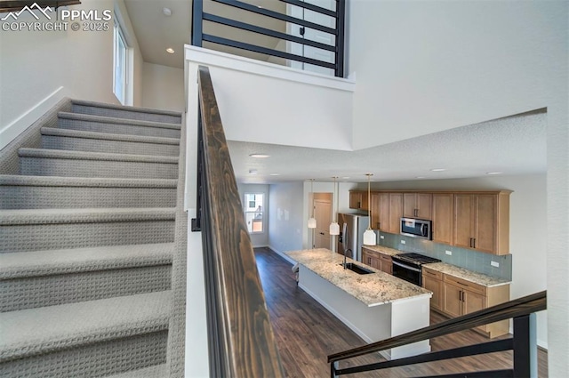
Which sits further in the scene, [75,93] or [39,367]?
[75,93]

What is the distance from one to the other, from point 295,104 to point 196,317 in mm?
1151

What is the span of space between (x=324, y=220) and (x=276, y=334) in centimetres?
376

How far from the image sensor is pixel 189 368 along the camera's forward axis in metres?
0.94

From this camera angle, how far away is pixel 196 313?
1013mm

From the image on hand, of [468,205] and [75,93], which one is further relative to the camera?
[468,205]

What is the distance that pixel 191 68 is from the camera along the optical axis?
1.21m

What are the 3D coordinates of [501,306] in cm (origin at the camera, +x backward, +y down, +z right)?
(-81, 38, 71)

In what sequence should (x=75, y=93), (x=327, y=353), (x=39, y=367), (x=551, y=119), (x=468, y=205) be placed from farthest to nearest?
(x=468, y=205)
(x=327, y=353)
(x=75, y=93)
(x=39, y=367)
(x=551, y=119)

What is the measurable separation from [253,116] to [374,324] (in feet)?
12.5

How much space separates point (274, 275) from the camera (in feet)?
21.9

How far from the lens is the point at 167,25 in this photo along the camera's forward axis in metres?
4.36

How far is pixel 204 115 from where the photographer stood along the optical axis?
2.48 ft

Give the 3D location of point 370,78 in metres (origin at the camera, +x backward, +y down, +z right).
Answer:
(-1.42, -0.63, 0.49)

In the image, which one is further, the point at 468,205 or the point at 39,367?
the point at 468,205

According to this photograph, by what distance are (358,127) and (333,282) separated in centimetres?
306

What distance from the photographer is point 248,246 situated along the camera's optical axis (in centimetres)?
45

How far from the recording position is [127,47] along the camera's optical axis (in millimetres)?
4449

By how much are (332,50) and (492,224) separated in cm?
423

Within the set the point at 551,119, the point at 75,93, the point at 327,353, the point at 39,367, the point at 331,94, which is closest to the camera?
the point at 551,119

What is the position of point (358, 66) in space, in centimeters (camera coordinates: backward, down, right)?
(-152, -75, 46)

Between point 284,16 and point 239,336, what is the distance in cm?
162

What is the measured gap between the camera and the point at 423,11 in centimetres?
111
